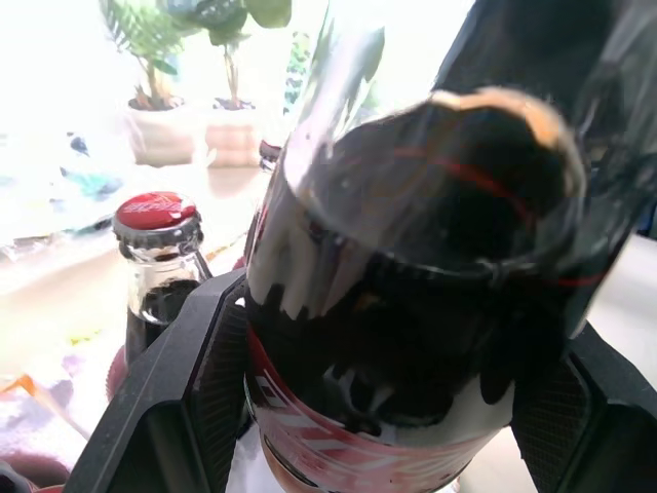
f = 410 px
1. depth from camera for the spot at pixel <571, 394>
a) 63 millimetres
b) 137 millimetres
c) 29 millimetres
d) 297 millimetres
a) 63 millimetres
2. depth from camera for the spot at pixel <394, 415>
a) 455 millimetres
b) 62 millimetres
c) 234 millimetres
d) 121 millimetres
b) 62 millimetres
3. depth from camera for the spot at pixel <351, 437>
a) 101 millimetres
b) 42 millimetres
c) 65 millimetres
c) 65 millimetres
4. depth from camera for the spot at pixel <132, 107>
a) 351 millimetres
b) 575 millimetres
b) 575 millimetres
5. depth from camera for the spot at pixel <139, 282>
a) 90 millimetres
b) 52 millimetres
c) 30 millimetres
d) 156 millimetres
d) 156 millimetres
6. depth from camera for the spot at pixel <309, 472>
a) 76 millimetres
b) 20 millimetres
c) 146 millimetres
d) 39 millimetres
a) 76 millimetres
